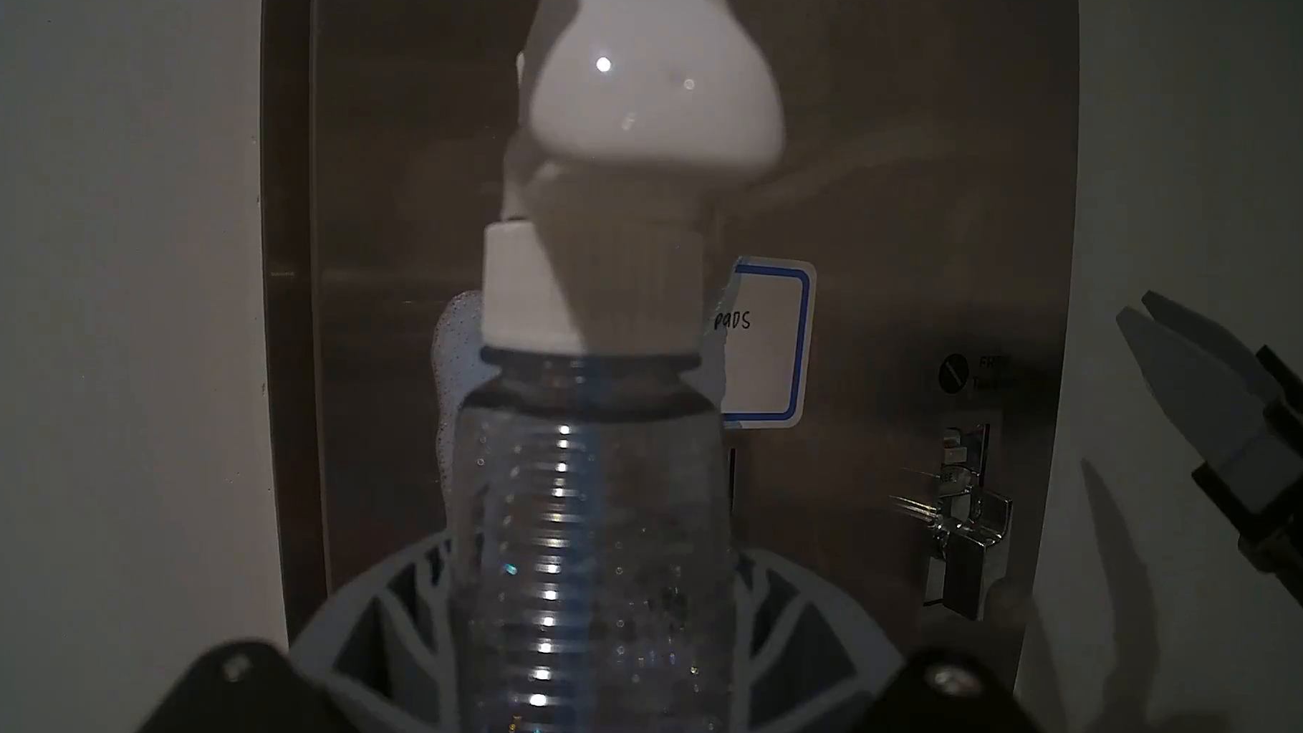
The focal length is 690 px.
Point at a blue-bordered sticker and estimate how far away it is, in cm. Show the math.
Position in the image: (768, 304)
Edge pixels: (749, 428), (769, 258)
Size in pixels = √((769 − 749)² + (428 − 258)²) = 171 px
True size ≈ 5.9 cm
Depth = focal length × true size / size in pixels = 690 × 5.9 / 171 = 23.8 cm
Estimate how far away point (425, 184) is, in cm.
19.4
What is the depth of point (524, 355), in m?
0.10
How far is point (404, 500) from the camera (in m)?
0.20
